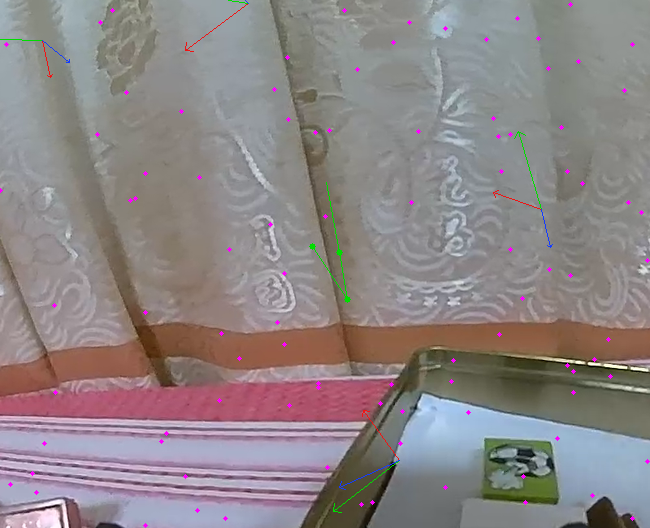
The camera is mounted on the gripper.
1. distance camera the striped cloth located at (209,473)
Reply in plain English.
The estimated depth of the striped cloth located at (209,473) from the camera is 255 mm.
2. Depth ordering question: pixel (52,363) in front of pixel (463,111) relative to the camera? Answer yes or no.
no
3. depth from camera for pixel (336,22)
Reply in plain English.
From the viewpoint of this photo, pixel (336,22) is 293 mm away.
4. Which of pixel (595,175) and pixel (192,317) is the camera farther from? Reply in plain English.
Between pixel (192,317) and pixel (595,175), the one that lies farther from the camera is pixel (192,317).
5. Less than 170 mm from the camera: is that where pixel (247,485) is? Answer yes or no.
no
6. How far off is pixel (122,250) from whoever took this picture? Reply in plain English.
Measured from the camera, pixel (122,250) is 360 mm away.
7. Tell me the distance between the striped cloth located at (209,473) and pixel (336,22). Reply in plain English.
Straight-line distance, the striped cloth located at (209,473) to pixel (336,22): 283 mm.
